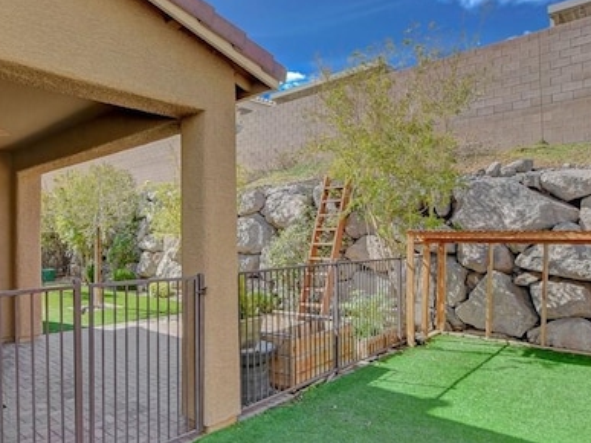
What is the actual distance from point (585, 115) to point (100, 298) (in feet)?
28.6

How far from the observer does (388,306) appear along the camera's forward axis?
7433 mm

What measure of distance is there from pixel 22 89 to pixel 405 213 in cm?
619

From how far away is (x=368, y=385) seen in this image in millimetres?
5428

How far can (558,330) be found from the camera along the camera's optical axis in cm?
798

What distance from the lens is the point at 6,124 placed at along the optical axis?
5.26m

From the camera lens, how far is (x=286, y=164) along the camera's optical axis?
12684 mm

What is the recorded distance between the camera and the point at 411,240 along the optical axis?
7294mm

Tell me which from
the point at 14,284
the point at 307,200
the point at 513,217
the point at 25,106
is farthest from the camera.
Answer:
the point at 307,200

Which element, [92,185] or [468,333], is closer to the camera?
[468,333]

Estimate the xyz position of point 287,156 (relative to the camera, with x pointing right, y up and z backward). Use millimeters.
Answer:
(-274, 1803, -12595)

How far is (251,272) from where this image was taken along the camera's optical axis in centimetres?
453

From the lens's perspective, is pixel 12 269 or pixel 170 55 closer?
pixel 170 55

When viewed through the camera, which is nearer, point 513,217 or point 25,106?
point 25,106

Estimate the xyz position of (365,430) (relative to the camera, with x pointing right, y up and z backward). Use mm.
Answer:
(620, -1915, -4231)

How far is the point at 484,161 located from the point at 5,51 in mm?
8731

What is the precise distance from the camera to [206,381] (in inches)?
155

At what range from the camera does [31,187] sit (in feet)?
23.6

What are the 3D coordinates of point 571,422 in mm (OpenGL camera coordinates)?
(2583, -1908, -4605)

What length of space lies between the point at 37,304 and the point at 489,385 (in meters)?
7.22

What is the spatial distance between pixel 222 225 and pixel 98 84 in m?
1.56

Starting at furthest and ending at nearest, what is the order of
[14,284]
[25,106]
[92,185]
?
[92,185]
[14,284]
[25,106]

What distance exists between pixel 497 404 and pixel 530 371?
1.48 meters
